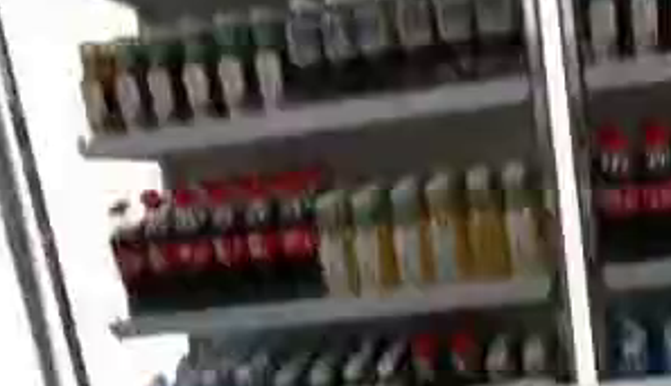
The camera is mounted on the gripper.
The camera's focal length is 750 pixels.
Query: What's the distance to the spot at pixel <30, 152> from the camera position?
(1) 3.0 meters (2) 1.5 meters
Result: (2) 1.5 meters
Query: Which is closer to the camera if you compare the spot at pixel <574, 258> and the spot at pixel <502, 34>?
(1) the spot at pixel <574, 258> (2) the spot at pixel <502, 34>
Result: (1) the spot at pixel <574, 258>
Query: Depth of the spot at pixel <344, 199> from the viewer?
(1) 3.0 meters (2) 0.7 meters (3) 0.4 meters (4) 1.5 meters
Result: (4) 1.5 meters
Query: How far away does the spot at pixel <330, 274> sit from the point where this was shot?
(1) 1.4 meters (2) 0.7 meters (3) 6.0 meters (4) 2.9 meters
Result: (1) 1.4 meters
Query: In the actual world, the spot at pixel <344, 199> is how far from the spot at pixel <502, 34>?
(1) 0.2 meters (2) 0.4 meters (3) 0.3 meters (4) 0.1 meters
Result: (2) 0.4 meters
